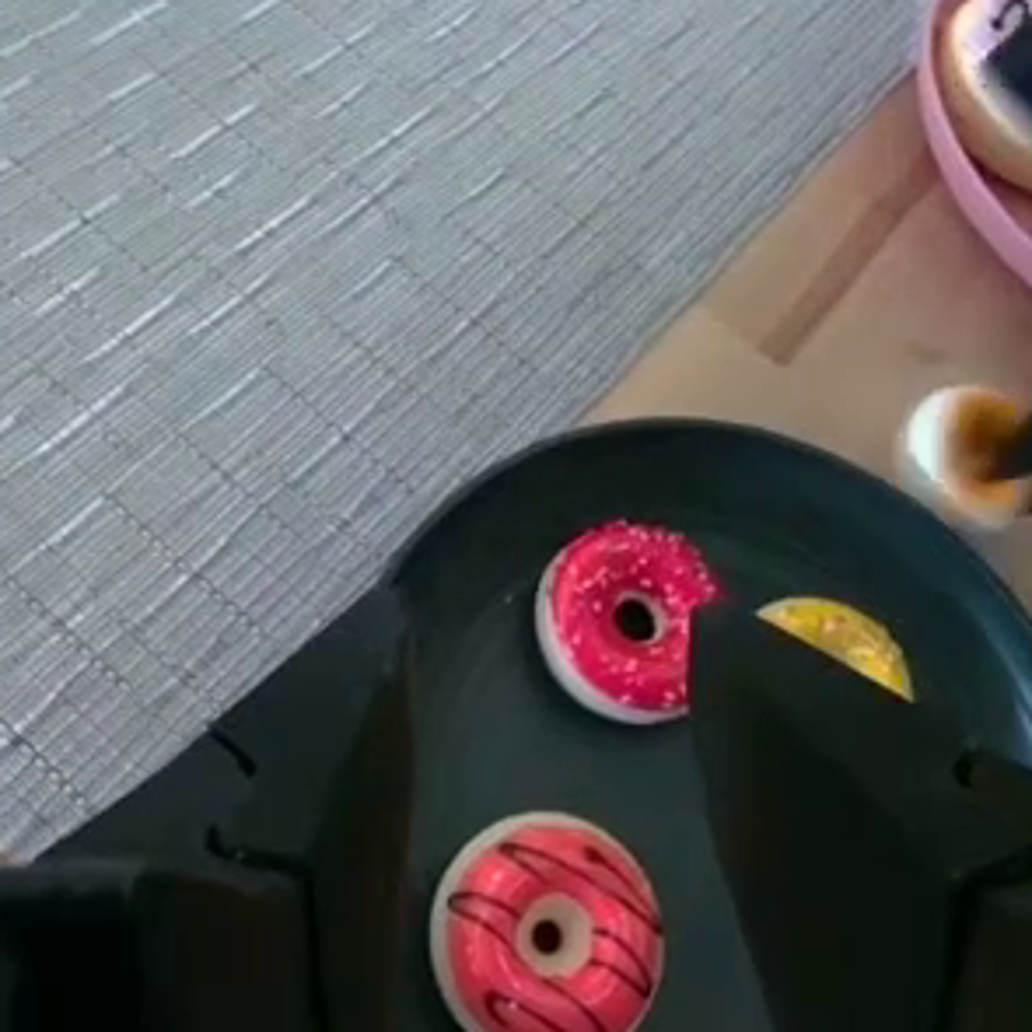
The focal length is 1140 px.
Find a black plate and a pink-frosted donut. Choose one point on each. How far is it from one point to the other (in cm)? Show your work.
Black plate: at (799, 526), depth ≈ 32.8 cm
Pink-frosted donut: at (543, 904), depth ≈ 25.5 cm
Difference across the image ≈ 11.3 cm
Depth difference = 32.8 - 25.5 = 7.3 cm
Distance = √(difference across the image² + depth difference²) = √(11.3² + 7.3²) = 13.5 cm
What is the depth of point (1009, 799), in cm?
6.9
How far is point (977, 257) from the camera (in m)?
0.42
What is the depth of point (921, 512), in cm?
32.2
